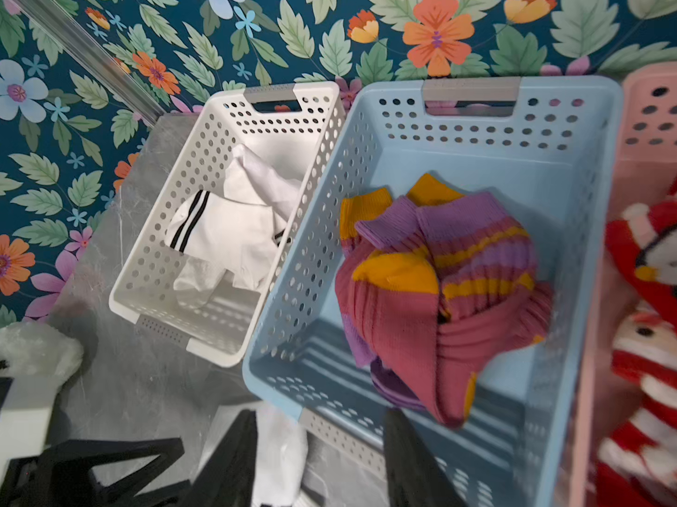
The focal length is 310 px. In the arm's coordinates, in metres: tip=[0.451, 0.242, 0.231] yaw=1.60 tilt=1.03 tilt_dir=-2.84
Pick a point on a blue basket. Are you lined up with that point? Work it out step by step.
Blue basket: at (478, 135)
Where the gripper would land if lowered vertically: (410, 432)
Gap right in the image ≈ 0.104 m
Gap up in the image ≈ 0.243 m
Image right, in the arm's axes = (cos(yaw), sin(yaw)) = (cos(1.60), sin(1.60)) = (-0.029, 1.000)
Image up, in the arm's axes = (-sin(yaw), cos(yaw)) = (-1.000, -0.029)
Move = gap right * image right + gap up * image up = 0.104 * (-0.029, 1.000) + 0.243 * (-1.000, -0.029) = (-0.246, 0.097) m
Goal = tip + move = (0.451, 0.242) + (-0.246, 0.097) = (0.205, 0.339) m
Length of the move = sqrt((-0.246)^2 + 0.097^2) = 0.264 m
Lined up (within 0.02 m)? 0.264 >= 0.02, so no
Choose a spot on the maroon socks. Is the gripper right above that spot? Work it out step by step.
Maroon socks: at (429, 290)
Where the gripper would land if lowered vertically: (410, 432)
Gap right in the image ≈ 0.036 m
Gap up in the image ≈ 0.090 m
Image right, in the arm's axes = (cos(yaw), sin(yaw)) = (cos(1.60), sin(1.60)) = (-0.029, 1.000)
Image up, in the arm's axes = (-sin(yaw), cos(yaw)) = (-1.000, -0.029)
Move = gap right * image right + gap up * image up = 0.036 * (-0.029, 1.000) + 0.090 * (-1.000, -0.029) = (-0.091, 0.033) m
Goal = tip + move = (0.451, 0.242) + (-0.091, 0.033) = (0.360, 0.275) m
Length of the move = sqrt((-0.091)^2 + 0.033^2) = 0.097 m
Lined up (within 0.02 m)? 0.097 >= 0.02, so no
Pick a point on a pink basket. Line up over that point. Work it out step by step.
Pink basket: at (672, 120)
Where the gripper would land if lowered vertically: (410, 432)
Gap right in the image ≈ 0.228 m
Gap up in the image ≈ 0.195 m
Image right, in the arm's axes = (cos(yaw), sin(yaw)) = (cos(1.60), sin(1.60)) = (-0.029, 1.000)
Image up, in the arm's axes = (-sin(yaw), cos(yaw)) = (-1.000, -0.029)
Move = gap right * image right + gap up * image up = 0.228 * (-0.029, 1.000) + 0.195 * (-1.000, -0.029) = (-0.202, 0.222) m
Goal = tip + move = (0.451, 0.242) + (-0.202, 0.222) = (0.249, 0.464) m
Length of the move = sqrt((-0.202)^2 + 0.222^2) = 0.300 m
Lined up to begin with (within 0.02 m)? 0.300 >= 0.02, so no
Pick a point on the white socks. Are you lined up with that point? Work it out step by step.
White socks: at (232, 232)
Where the gripper would land if lowered vertically: (410, 432)
Gap right in the image ≈ -0.169 m
Gap up in the image ≈ 0.191 m
Image right, in the arm's axes = (cos(yaw), sin(yaw)) = (cos(1.60), sin(1.60)) = (-0.029, 1.000)
Image up, in the arm's axes = (-sin(yaw), cos(yaw)) = (-1.000, -0.029)
Move = gap right * image right + gap up * image up = -0.169 * (-0.029, 1.000) + 0.191 * (-1.000, -0.029) = (-0.186, -0.175) m
Goal = tip + move = (0.451, 0.242) + (-0.186, -0.175) = (0.265, 0.067) m
Length of the move = sqrt((-0.186)^2 + (-0.175)^2) = 0.255 m
Lined up (within 0.02 m)? 0.255 >= 0.02, so no
